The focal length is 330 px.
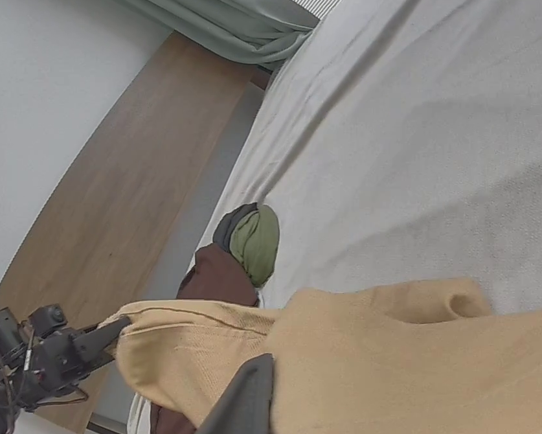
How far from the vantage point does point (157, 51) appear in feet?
3.94

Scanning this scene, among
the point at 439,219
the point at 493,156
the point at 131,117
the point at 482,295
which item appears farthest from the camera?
the point at 131,117

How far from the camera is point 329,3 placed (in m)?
1.10

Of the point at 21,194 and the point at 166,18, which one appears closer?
the point at 21,194

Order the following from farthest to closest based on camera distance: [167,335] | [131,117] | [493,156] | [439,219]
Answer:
[131,117] → [167,335] → [439,219] → [493,156]

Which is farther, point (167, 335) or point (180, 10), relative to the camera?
point (180, 10)

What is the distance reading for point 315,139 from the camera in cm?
58.1

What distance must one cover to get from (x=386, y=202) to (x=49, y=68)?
128.9 cm

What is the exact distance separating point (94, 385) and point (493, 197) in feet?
3.37

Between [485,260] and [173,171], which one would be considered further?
[173,171]

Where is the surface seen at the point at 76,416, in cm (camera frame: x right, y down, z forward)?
(-54.0, 56.5, 79.2)

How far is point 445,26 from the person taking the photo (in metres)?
0.35

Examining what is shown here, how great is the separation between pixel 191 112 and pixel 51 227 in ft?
2.07

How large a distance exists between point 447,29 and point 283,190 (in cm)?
37.9

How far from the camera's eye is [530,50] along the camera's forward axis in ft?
0.71

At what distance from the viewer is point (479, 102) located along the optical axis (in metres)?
0.26

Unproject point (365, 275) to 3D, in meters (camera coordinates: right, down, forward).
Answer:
(0.088, 0.056, 0.309)

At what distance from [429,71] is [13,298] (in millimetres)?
1117

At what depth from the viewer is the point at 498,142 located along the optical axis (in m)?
0.22

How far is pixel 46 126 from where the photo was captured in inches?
39.02

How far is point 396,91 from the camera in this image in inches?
15.64

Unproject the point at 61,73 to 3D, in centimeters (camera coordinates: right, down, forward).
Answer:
(-78.2, -51.4, 105.1)

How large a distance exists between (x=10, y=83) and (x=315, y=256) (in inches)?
49.04
